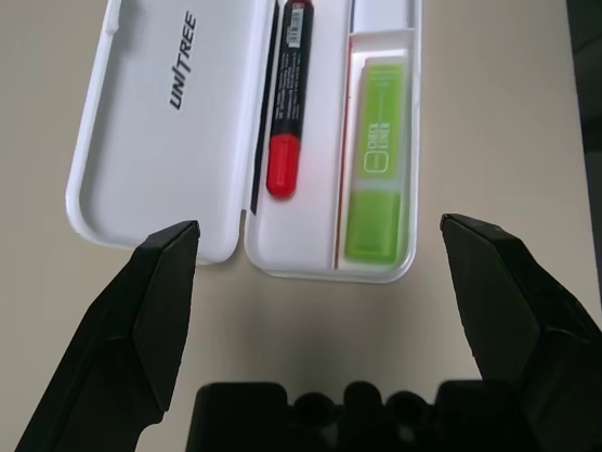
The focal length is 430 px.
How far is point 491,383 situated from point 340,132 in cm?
18.7

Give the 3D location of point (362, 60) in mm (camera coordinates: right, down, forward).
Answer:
(35, -96, 247)

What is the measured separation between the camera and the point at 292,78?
9.48 inches

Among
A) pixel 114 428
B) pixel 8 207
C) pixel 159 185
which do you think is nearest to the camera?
pixel 114 428

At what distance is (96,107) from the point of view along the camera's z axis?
174 millimetres

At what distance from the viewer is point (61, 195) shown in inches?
10.34

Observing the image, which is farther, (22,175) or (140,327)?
(22,175)

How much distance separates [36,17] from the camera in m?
0.305

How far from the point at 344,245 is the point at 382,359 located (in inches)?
2.30

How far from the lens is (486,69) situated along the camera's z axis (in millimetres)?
231

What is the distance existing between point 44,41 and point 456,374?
33.9 cm

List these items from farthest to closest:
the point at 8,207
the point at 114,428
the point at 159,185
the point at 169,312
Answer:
the point at 8,207, the point at 159,185, the point at 169,312, the point at 114,428

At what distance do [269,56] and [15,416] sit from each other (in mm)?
253

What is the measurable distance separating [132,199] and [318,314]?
0.349 feet

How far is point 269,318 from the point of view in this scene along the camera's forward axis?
0.736 ft

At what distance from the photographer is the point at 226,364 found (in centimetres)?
22.2

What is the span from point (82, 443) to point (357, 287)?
0.163m

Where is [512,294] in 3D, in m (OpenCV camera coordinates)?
(0.042, 0.013, 0.086)

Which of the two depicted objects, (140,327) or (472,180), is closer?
(140,327)

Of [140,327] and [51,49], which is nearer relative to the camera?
[140,327]

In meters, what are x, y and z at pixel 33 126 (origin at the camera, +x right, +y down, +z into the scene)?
(-0.181, -0.067, 0.280)

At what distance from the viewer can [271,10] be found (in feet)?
0.846

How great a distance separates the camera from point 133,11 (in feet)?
0.625
